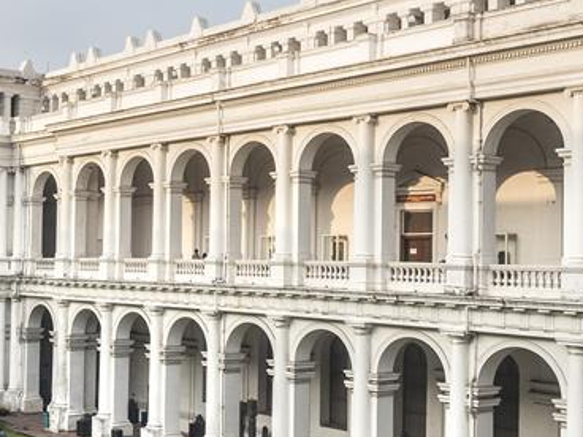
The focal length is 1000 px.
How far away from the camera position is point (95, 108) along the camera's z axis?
41.2m

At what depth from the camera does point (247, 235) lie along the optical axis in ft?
128

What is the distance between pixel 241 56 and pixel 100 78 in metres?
10.1

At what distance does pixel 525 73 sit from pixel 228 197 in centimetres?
1194

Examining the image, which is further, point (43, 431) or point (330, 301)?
point (43, 431)

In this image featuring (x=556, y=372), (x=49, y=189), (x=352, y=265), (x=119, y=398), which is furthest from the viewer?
(x=49, y=189)

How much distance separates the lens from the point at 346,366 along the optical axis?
36.7 metres

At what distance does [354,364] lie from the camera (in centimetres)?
3059

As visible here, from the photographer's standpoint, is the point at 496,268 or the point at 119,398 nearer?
the point at 496,268

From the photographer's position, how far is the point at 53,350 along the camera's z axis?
45.5 metres

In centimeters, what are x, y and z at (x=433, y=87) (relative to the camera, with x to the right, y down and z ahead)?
(388, -366, 2891)

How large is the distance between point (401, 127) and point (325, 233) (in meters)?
7.68

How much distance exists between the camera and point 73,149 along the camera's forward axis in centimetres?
4226

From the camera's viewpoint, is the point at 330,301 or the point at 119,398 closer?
the point at 330,301

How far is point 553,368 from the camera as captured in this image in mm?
26121

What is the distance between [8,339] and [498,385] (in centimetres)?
2377

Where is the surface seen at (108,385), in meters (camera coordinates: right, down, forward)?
(-7.33, 6.74, 39.52)

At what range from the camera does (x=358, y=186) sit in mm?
30923

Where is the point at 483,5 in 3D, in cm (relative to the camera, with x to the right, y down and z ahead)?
(593, -669, 3269)

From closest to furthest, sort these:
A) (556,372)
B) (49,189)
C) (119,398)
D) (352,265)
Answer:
(556,372) → (352,265) → (119,398) → (49,189)

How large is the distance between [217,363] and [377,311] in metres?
7.43

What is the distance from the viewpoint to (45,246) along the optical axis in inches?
1920

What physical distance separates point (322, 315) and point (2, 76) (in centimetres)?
2556
